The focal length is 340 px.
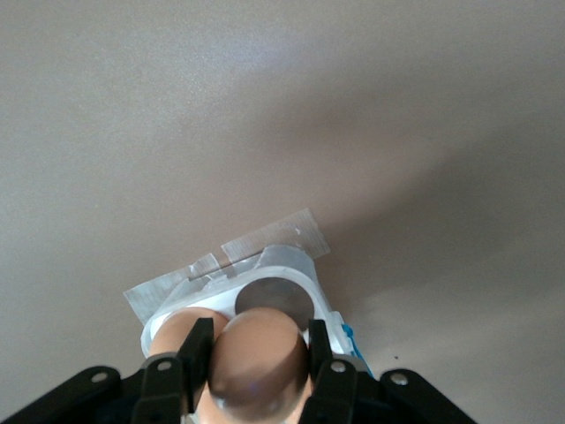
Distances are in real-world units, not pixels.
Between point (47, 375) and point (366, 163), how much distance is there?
0.868ft

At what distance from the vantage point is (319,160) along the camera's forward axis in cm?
18.4

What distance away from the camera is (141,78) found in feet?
0.573

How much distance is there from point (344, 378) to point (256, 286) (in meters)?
0.072

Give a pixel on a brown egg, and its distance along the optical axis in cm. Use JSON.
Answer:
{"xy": [260, 340], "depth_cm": 14.0}

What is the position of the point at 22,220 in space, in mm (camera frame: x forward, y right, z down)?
(204, -158, 4)

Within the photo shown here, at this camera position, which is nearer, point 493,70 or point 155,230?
point 493,70

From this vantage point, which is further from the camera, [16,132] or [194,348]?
[16,132]

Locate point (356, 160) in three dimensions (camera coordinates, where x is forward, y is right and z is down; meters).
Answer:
(0.183, 0.038, -0.028)

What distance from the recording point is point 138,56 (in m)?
0.171

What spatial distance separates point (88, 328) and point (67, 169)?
0.356ft

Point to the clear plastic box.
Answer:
[284,261]

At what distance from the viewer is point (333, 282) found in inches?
8.18

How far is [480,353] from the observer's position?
0.219 m

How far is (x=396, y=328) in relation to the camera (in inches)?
8.50

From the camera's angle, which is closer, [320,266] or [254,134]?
[254,134]

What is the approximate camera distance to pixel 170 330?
0.557 ft

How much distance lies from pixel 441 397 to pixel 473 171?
125 mm

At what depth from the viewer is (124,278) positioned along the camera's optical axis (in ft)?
0.702
